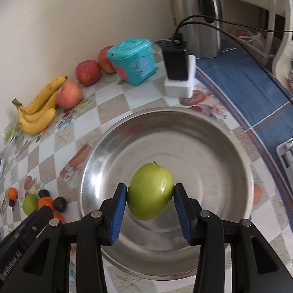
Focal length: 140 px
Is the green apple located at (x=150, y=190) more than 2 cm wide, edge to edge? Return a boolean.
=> True
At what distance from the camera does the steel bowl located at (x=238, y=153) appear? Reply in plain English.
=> In this image, the depth of the steel bowl located at (x=238, y=153) is roughly 15.2 cm.
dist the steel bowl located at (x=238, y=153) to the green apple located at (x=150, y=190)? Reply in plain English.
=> In the real scene, the steel bowl located at (x=238, y=153) and the green apple located at (x=150, y=190) are separated by 12.3 cm, point to point.
